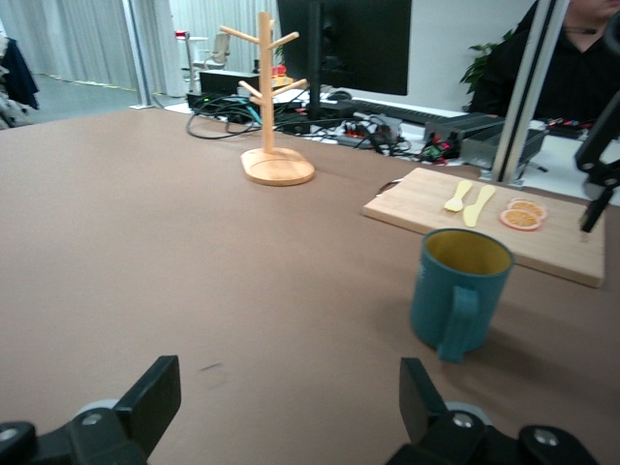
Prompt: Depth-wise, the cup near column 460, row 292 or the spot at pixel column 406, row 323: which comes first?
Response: cup near column 460, row 292

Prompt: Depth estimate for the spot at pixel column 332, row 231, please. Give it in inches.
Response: 22.3

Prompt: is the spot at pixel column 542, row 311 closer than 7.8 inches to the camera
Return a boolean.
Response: False

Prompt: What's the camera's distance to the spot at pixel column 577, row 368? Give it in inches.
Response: 13.8

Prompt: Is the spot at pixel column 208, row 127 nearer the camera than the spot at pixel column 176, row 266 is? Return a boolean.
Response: False

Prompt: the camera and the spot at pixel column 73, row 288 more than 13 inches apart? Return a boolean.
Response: True

